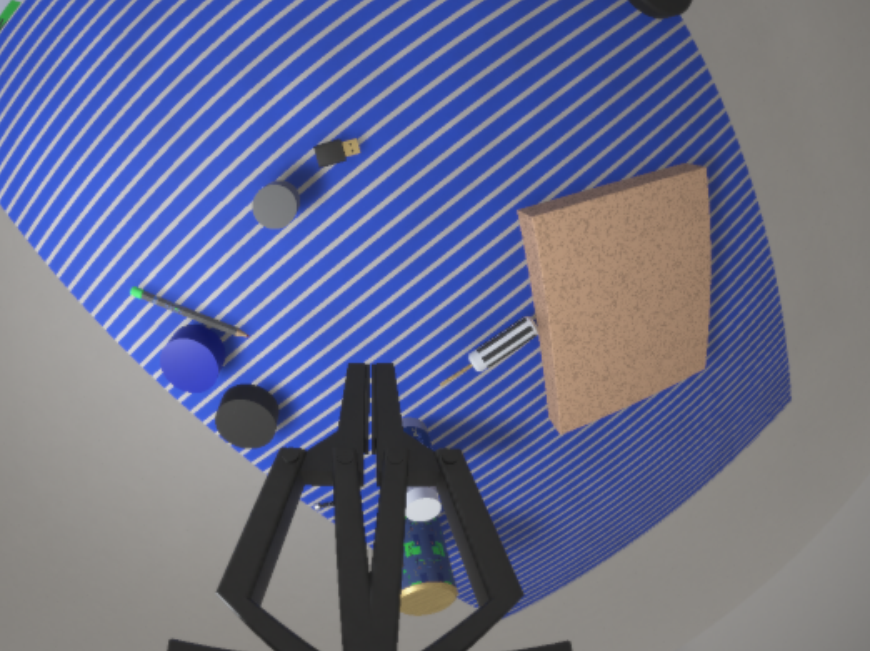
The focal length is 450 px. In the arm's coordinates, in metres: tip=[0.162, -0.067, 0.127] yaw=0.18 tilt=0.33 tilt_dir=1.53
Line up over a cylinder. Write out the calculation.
Cylinder: pixel (275, 203)
Going straight down, the gripper lands at: (352, 230)
Gap right in the image ≈ -0.056 m
Gap up in the image ≈ 0.027 m
Image right, in the arm's axes = (cos(yaw), sin(yaw)) = (cos(0.18), sin(0.18)) = (0.984, 0.179)
Image up, in the arm's axes = (-sin(yaw), cos(yaw)) = (-0.179, 0.984)
Move = gap right * image right + gap up * image up = -0.056 * (0.984, 0.179) + 0.027 * (-0.179, 0.984) = (-0.060, 0.017) m
Goal = tip + move = (0.162, -0.067) + (-0.060, 0.017) = (0.102, -0.050) m
Length of the move = sqrt((-0.060)^2 + 0.017^2) = 0.062 m
Lined up before moving (within 0.02 m)? 0.062 >= 0.02, so no
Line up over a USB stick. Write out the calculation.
USB stick: pixel (335, 152)
Going straight down, the gripper lands at: (352, 230)
Gap right in the image ≈ -0.013 m
Gap up in the image ≈ 0.063 m
Image right, in the arm's axes = (cos(yaw), sin(yaw)) = (cos(0.18), sin(0.18)) = (0.984, 0.179)
Image up, in the arm's axes = (-sin(yaw), cos(yaw)) = (-0.179, 0.984)
Move = gap right * image right + gap up * image up = -0.013 * (0.984, 0.179) + 0.063 * (-0.179, 0.984) = (-0.024, 0.060) m
Goal = tip + move = (0.162, -0.067) + (-0.024, 0.060) = (0.138, -0.007) m
Length of the move = sqrt((-0.024)^2 + 0.060^2) = 0.065 m
Lined up before moving (within 0.02 m)? 0.065 >= 0.02, so no
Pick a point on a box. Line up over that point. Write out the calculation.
Box: pixel (620, 290)
Going straight down, the gripper lands at: (352, 230)
Gap right in the image ≈ 0.239 m
Gap up in the image ≈ -0.044 m
Image right, in the arm's axes = (cos(yaw), sin(yaw)) = (cos(0.18), sin(0.18)) = (0.984, 0.179)
Image up, in the arm's axes = (-sin(yaw), cos(yaw)) = (-0.179, 0.984)
Move = gap right * image right + gap up * image up = 0.239 * (0.984, 0.179) + (-0.044) * (-0.179, 0.984) = (0.243, -0.001) m
Goal = tip + move = (0.162, -0.067) + (0.243, -0.001) = (0.405, -0.068) m
Length of the move = sqrt(0.243^2 + (-0.001)^2) = 0.243 m
Lined up before moving (within 0.02 m)? 0.243 >= 0.02, so no
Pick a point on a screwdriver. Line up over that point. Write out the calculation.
Screwdriver: pixel (500, 347)
Going straight down, the gripper lands at: (352, 230)
Gap right in the image ≈ 0.131 m
Gap up in the image ≈ -0.100 m
Image right, in the arm's axes = (cos(yaw), sin(yaw)) = (cos(0.18), sin(0.18)) = (0.984, 0.179)
Image up, in the arm's axes = (-sin(yaw), cos(yaw)) = (-0.179, 0.984)
Move = gap right * image right + gap up * image up = 0.131 * (0.984, 0.179) + (-0.100) * (-0.179, 0.984) = (0.147, -0.075) m
Goal = tip + move = (0.162, -0.067) + (0.147, -0.075) = (0.309, -0.142) m
Length of the move = sqrt(0.147^2 + (-0.075)^2) = 0.165 m
Lined up before moving (within 0.02 m)? 0.165 >= 0.02, so no
